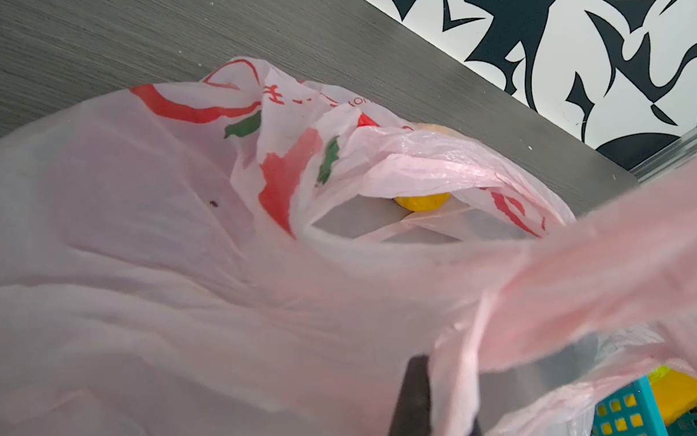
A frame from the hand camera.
how far away is point x=585, y=42 from the camera in this shot
A) 0.25 m
B) 2.43 m
C) 0.54 m
D) 1.15 m
C
Range to point x=175, y=68?
A) 0.56 m
B) 0.30 m
B
Not the pixel distance, the real one: how far is point x=534, y=139 from point x=175, y=68?
A) 0.49 m
B) 1.88 m
C) 0.25 m
D) 0.96 m
A
Depth of point x=589, y=81 from the viewer?
A) 0.26 m
B) 0.60 m
C) 0.39 m
B
please estimate depth for point x=418, y=76
A) 0.21 m
B) 0.46 m
B
